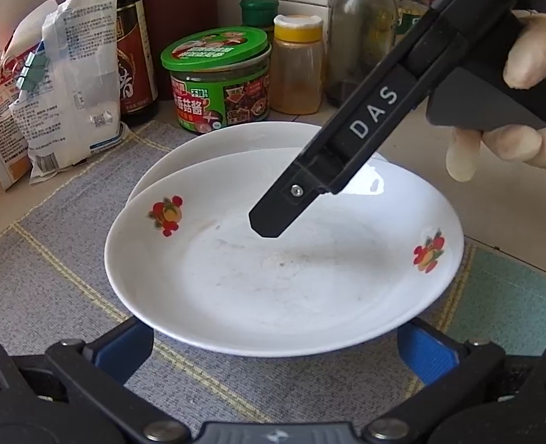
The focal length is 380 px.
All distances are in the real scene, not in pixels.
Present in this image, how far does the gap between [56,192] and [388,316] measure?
11.62 inches

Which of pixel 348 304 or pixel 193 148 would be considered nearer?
pixel 348 304

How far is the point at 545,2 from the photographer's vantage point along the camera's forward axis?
9.3 cm

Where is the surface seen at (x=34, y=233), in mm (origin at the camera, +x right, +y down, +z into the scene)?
(-196, 8, 271)

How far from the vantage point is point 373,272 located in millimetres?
165

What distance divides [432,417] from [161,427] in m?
0.051

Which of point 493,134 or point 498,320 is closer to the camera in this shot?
point 493,134

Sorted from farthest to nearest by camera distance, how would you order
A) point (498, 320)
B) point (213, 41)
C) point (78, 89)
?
point (213, 41), point (78, 89), point (498, 320)

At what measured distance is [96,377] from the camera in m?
0.077

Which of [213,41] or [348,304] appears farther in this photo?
[213,41]

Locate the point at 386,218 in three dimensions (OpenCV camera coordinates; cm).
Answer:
(5.6, -0.2, 18.3)

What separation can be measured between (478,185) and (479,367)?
27.7 centimetres

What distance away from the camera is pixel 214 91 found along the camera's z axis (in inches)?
12.77

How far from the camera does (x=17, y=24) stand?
0.305 m

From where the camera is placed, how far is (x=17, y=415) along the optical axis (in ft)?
0.178

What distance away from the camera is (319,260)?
17.4 cm

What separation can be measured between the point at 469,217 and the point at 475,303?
0.087 metres

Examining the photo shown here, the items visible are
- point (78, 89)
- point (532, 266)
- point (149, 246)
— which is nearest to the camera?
point (149, 246)

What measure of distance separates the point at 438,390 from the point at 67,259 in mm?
259

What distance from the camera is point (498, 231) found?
0.881ft

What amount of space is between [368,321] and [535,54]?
0.138 metres

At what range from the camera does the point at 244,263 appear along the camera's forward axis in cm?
17.4

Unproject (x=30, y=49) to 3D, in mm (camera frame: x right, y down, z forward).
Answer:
(-242, -172, 297)
